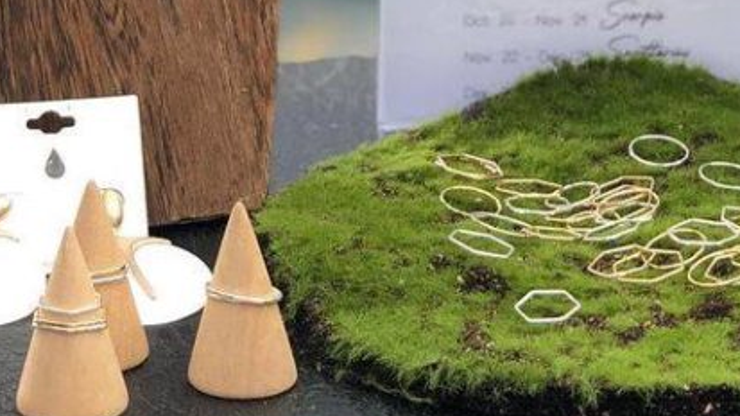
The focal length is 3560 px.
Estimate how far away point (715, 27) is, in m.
1.219
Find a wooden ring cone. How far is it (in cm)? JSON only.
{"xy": [70, 352], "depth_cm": 101.1}
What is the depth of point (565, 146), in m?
1.163
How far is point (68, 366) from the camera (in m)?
1.012
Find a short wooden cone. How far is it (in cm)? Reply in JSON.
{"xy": [240, 323], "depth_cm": 103.4}
